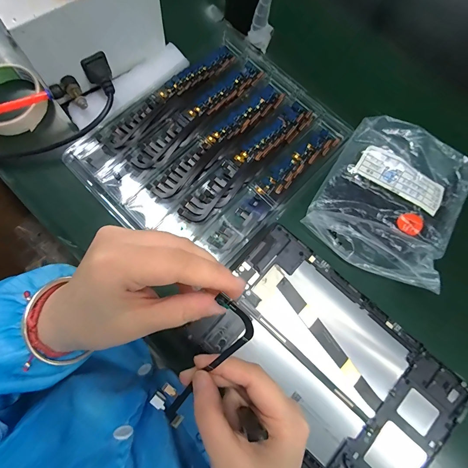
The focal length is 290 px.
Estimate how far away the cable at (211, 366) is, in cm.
17.5
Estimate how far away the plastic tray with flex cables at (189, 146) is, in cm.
33.1
